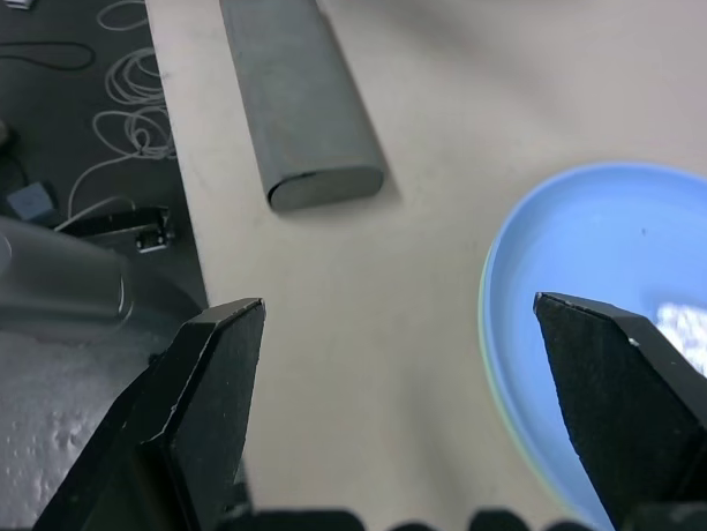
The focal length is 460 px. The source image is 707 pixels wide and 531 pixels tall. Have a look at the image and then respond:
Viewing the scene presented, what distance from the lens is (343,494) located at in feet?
0.58

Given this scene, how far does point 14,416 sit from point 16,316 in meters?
0.64

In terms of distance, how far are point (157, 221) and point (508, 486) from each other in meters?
0.97

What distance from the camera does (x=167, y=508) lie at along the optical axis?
2.45 inches

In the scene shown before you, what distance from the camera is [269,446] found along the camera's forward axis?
182mm

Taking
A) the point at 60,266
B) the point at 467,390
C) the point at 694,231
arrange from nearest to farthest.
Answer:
the point at 467,390 < the point at 694,231 < the point at 60,266

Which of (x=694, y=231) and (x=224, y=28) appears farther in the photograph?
(x=224, y=28)

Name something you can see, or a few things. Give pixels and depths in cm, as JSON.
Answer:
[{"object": "stacked plates", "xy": [595, 239], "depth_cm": 23.1}]

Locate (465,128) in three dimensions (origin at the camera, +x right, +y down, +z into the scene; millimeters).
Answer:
(65, -80, 265)

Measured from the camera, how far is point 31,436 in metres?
0.83

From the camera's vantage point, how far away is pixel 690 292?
22.8cm

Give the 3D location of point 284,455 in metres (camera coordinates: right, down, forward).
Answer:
(-0.028, 0.076, 0.181)

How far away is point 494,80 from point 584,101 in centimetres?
5.9

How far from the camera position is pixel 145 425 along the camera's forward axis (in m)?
0.06

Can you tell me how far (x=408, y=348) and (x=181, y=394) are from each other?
0.15 m

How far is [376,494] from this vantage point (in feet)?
0.59

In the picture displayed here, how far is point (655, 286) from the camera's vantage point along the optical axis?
227mm
